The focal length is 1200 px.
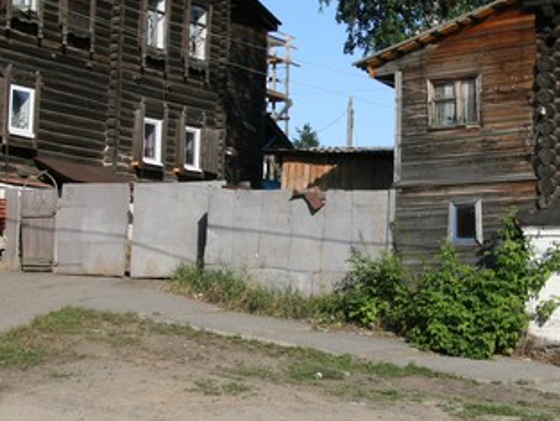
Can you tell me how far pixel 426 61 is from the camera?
22.9 metres

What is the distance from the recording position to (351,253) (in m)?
23.4

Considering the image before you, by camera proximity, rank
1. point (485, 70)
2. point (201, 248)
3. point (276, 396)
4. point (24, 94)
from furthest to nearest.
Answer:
point (24, 94), point (201, 248), point (485, 70), point (276, 396)

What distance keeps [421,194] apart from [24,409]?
996 centimetres

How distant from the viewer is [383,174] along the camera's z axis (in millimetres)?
29946

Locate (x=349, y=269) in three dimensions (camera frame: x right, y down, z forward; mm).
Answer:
(1369, 1145, 23388)

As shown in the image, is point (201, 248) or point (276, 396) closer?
point (276, 396)

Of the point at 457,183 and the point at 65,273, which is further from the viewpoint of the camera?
the point at 65,273

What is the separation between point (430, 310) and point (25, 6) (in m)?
16.1

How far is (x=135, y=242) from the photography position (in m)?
27.0

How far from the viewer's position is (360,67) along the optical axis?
23.9 meters

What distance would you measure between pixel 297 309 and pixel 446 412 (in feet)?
26.4

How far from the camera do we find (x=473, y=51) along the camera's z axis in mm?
22215

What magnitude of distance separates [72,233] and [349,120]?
38.5 m

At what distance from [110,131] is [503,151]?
49.4 ft

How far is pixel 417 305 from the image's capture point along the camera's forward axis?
68.3 ft

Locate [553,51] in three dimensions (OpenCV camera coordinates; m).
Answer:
(4.91, -2.85, 21.04)

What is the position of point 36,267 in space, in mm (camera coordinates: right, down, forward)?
(-5641, 1310, 28448)

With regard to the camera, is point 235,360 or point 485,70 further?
point 485,70

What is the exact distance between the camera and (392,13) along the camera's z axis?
3523cm

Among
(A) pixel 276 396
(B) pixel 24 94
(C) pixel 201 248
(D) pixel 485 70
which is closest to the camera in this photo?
(A) pixel 276 396

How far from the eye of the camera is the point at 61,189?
29.8 m

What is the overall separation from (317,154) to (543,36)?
1081cm
